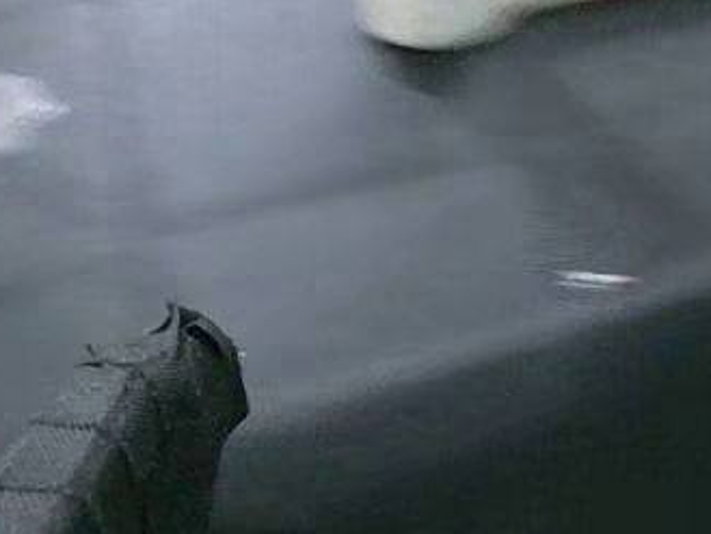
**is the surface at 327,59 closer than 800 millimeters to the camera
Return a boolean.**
true

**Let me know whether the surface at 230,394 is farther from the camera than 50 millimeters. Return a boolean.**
true

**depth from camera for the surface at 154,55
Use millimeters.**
343 millimeters

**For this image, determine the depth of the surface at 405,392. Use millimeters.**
196 millimeters

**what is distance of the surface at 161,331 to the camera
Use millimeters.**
97 millimeters

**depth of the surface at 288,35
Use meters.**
0.340 meters

